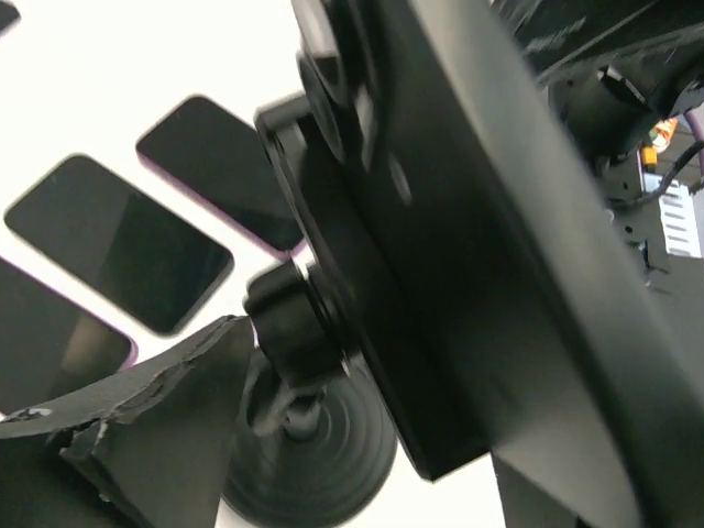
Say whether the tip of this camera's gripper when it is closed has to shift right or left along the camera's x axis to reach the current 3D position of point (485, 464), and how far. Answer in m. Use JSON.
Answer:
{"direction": "right", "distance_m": 0.078}

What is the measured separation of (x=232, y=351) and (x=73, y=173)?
0.28 metres

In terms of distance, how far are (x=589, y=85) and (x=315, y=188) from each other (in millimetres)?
337

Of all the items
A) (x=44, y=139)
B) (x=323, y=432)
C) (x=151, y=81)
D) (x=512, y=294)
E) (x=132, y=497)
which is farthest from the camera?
(x=151, y=81)

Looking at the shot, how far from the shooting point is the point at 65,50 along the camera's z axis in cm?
39.1

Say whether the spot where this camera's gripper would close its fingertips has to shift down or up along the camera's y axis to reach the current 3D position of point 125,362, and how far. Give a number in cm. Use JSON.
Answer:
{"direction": "down", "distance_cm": 3.9}

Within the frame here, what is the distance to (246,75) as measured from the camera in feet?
1.29

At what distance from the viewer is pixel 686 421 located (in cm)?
3.9

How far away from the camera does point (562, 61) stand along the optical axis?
11.1 cm

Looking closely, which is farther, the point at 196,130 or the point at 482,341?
the point at 196,130

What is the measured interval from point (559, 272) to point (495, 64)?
0.062 ft

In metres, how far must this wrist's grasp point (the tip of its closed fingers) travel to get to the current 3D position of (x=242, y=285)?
0.18

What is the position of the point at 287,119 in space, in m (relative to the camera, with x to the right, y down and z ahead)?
(-0.013, -0.028, 0.095)

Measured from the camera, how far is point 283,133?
94mm

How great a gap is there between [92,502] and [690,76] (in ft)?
1.18

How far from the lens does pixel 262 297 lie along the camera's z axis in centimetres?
9.6

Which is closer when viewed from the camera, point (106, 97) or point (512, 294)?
point (512, 294)

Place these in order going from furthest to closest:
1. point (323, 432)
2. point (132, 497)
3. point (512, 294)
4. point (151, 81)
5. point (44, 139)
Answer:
point (151, 81) > point (44, 139) > point (323, 432) > point (132, 497) > point (512, 294)

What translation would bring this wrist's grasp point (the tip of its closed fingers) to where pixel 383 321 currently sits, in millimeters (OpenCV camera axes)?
(4, -9, -63)

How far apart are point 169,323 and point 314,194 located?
241mm

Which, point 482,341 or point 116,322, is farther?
point 116,322

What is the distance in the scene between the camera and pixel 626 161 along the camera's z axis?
1.243 feet

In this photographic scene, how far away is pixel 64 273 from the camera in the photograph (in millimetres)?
311

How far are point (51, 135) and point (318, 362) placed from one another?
1.168ft

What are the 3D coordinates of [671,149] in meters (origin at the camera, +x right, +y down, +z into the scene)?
(0.261, -0.094, 0.380)

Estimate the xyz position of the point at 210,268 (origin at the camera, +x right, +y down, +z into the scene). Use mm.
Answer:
(-93, 3, 316)

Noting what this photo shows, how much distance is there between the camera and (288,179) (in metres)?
0.09
